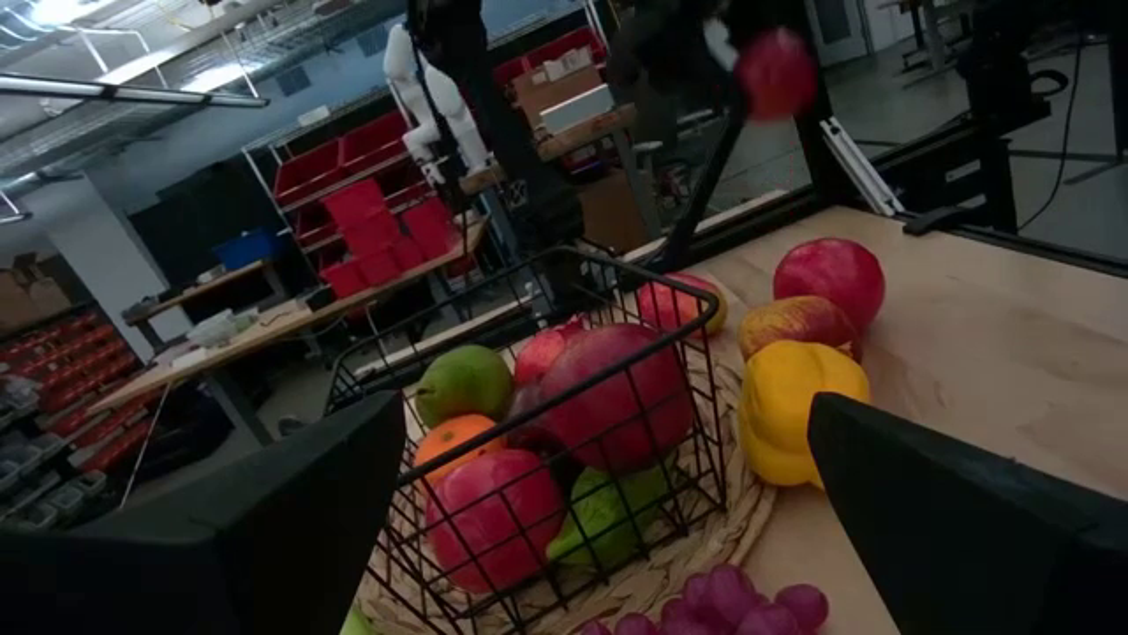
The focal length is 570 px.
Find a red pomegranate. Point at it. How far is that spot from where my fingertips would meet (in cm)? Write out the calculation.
Where the fingertips would meet: at (621, 423), depth ≈ 11.0 cm
Red pomegranate: at (487, 528), depth ≈ 29.6 cm
Ahead = object depth − fingertip depth = 29.6 − 11.0 = 18.6 cm
Right of the fingertips ≈ -5.2 cm
Down from the fingertips ≈ 8.7 cm
Distance = √(ahead² + right² + down²) = √(18.6² + (-5.2)² + 8.7²) = 21.2 cm
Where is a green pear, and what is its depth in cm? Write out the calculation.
Pixel: (467, 378)
Edges: (418, 390), (511, 380)
Apparent size = √((511 − 418)² + (390 − 380)²) = 94 px
Physical size ≈ 7.3 cm
Distance from the camera = focal length × physical size ÷ apparent size = 570 × 7.3 ÷ 94 = 44.3 cm
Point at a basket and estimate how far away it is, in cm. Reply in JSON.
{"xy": [672, 526], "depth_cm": 32.9}
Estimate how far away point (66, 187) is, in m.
4.469
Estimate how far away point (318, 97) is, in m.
4.612
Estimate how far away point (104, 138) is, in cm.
449.3
